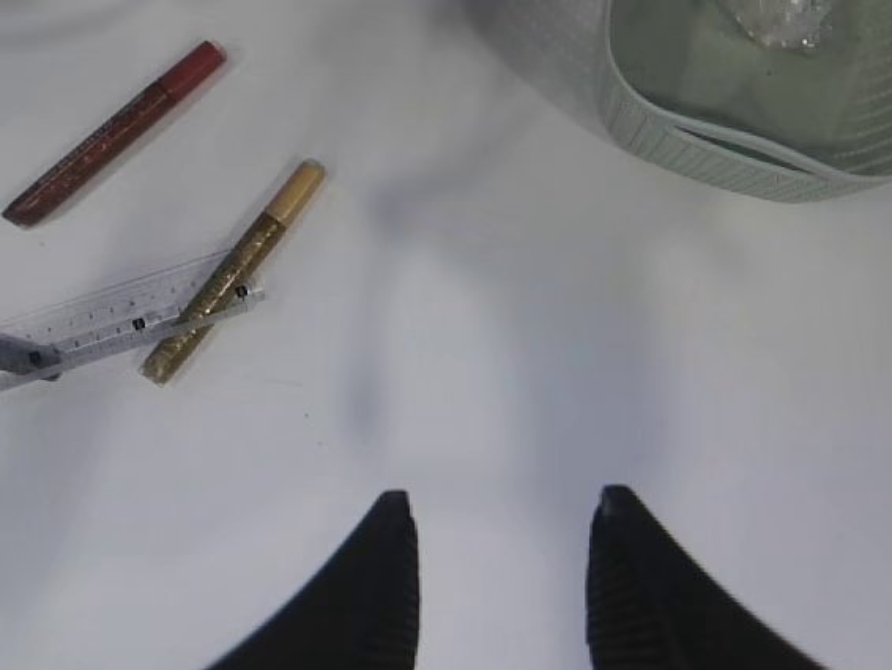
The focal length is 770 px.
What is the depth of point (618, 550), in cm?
9.7
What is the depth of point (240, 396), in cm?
38.5
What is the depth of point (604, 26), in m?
0.314
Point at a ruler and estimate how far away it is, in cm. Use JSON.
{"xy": [118, 316], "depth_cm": 38.2}
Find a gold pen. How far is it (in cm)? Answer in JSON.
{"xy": [234, 268], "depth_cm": 37.7}
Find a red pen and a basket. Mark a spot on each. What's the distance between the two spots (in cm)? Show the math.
Red pen: pixel (115, 133), depth ≈ 38.3 cm
Basket: pixel (757, 142), depth ≈ 30.6 cm
Gap in the image plane ≈ 29.1 cm
Depth gap = 38.3 − 30.6 = 7.7 cm
Distance = √(gap in the image plane² + depth gap²) = √(29.1² + 7.7²) = 30.1 cm
